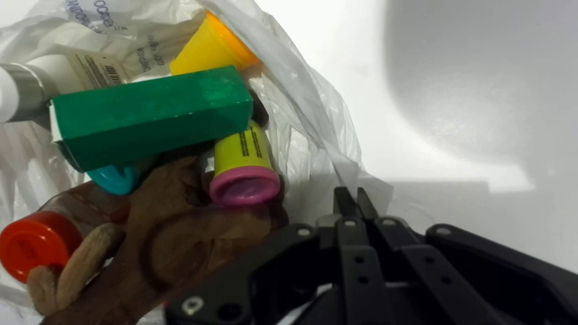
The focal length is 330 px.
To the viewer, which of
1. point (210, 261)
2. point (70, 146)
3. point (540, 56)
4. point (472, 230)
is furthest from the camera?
point (472, 230)

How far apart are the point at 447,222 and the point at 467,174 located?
4.6 centimetres

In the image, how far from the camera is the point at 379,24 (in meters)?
0.257

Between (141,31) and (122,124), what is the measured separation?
0.092m

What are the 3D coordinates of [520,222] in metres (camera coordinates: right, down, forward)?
(0.201, 0.050, 0.290)

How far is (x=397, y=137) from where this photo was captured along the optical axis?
278 mm

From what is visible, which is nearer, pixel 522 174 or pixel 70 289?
pixel 70 289

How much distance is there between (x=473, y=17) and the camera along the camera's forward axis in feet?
0.829

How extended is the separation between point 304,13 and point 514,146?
0.203 m

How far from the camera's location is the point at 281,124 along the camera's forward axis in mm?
264

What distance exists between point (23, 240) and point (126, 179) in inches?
2.59

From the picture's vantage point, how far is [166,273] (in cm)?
19.8

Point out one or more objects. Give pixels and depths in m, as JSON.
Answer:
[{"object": "green block", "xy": [153, 115], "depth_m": 0.194}, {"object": "pink lid", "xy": [243, 171], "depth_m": 0.223}, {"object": "white bottle", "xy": [49, 76], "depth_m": 0.189}, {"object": "yellow-orange tub", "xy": [212, 48], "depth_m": 0.224}]

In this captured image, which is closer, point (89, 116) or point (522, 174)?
point (89, 116)

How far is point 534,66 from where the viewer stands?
0.849 feet

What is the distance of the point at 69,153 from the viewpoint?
0.183 metres

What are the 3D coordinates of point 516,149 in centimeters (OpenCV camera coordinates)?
(18.8, -1.3, 27.5)

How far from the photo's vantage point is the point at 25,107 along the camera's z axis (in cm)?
17.1
